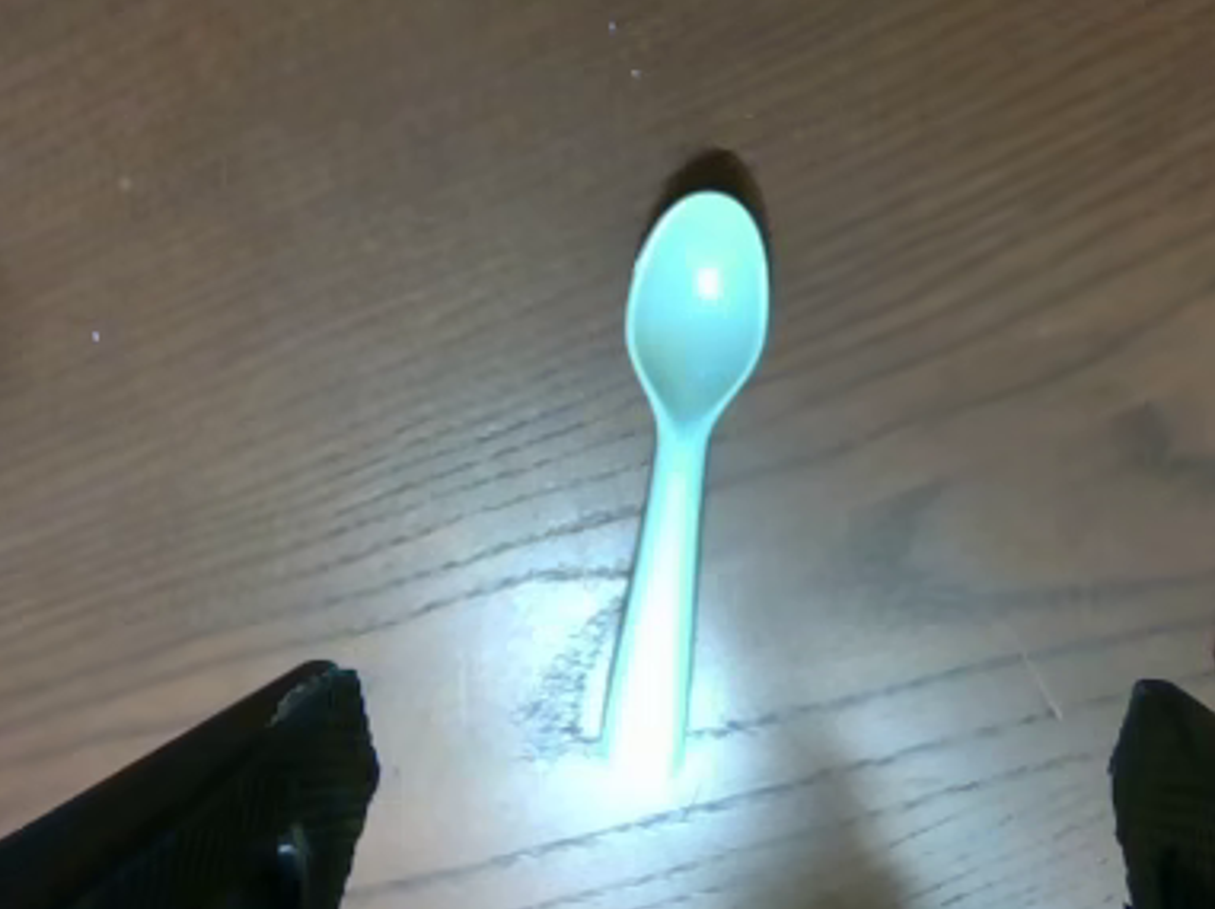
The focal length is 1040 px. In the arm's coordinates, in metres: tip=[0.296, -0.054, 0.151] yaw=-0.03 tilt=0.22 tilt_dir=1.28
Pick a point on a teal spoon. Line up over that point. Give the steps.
Teal spoon: pixel (696, 307)
Going straight down, the gripper lands at: (693, 387)
Gap right in the image ≈ 0.000 m
Gap up in the image ≈ 0.019 m
Image right, in the arm's axes = (cos(yaw), sin(yaw)) = (cos(-0.03), sin(-0.03)) = (1.000, -0.030)
Image up, in the arm's axes = (-sin(yaw), cos(yaw)) = (0.030, 1.000)
Move = gap right · image right + gap up · image up = 0.000 · (1.000, -0.030) + 0.019 · (0.030, 1.000) = (0.001, 0.019) m
Target = tip + move = (0.296, -0.054) + (0.001, 0.019) = (0.297, -0.035) m
Distance to move = √(0.001² + 0.019²) = 0.019 m
Lined up already (within 0.02 m)? 0.019 < 0.02, so yes
